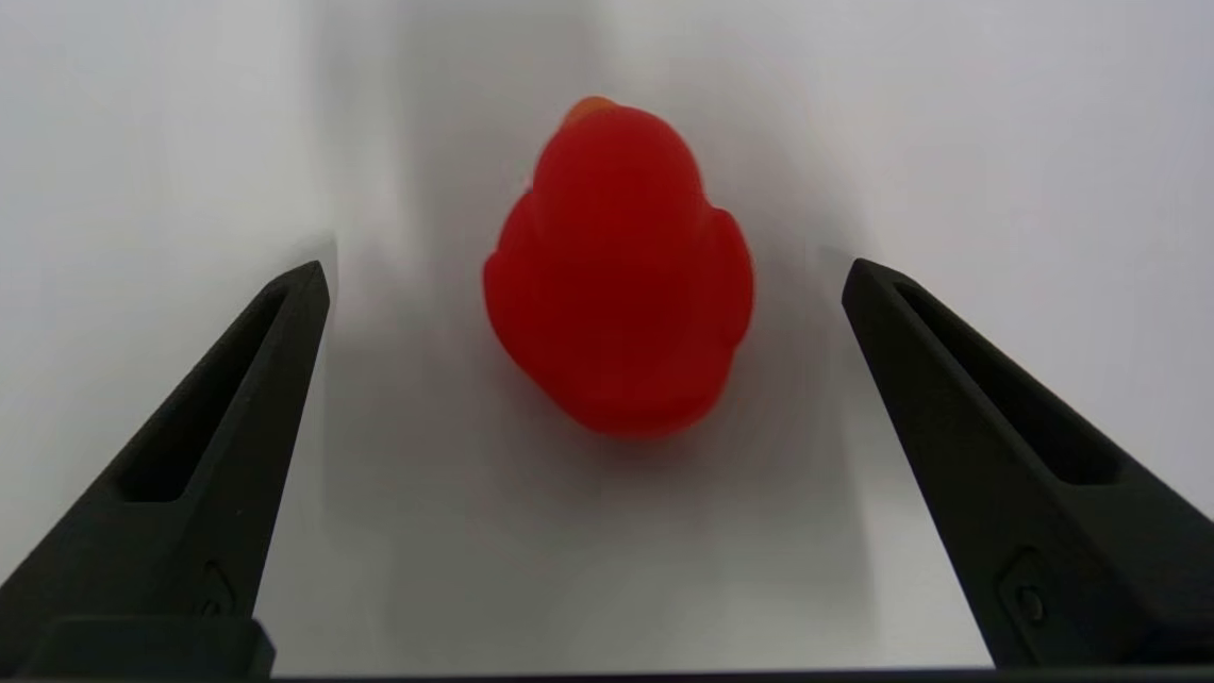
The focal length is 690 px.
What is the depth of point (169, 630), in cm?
5.9
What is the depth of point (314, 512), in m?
0.126
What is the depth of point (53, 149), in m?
0.145
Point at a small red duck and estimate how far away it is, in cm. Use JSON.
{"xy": [620, 279], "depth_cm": 10.2}
